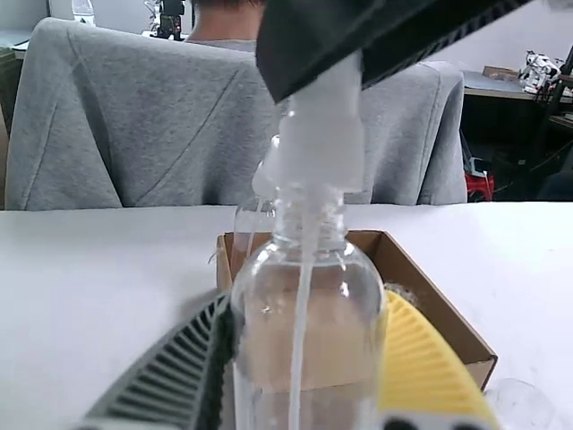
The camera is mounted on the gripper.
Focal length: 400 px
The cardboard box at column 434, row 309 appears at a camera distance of 34.8 centimeters.
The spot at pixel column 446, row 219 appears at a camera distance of 57.0 centimeters.
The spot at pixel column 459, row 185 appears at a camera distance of 62.5 centimeters.
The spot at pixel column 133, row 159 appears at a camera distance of 51.6 centimeters.
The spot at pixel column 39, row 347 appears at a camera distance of 31.9 centimeters.
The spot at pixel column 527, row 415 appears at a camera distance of 31.2 centimeters.
